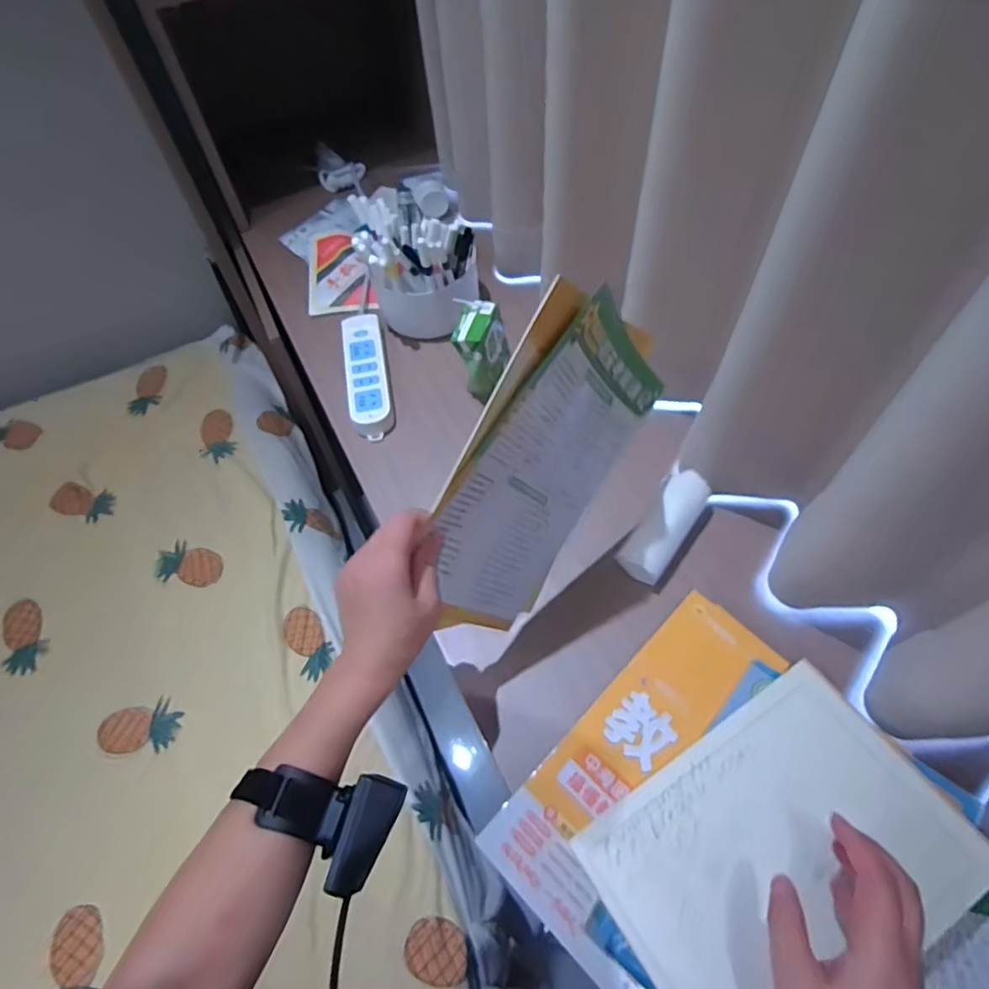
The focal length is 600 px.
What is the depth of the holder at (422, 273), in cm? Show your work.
Edges: (407, 187), (407, 337)
True size ≈ 20.2 cm
Apparent size = 337 − 187 = 150 px
Distance = focal length × true size / apparent size = 600 × 20.2 / 150 = 80.8 cm
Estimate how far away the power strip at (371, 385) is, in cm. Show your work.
Edges: (356, 315), (376, 441)
True size ≈ 17.0 cm
Apparent size = √((376 − 356)² + (441 − 315)²) = 128 px
Distance = focal length × true size / apparent size = 600 × 17.0 / 128 = 79.7 cm
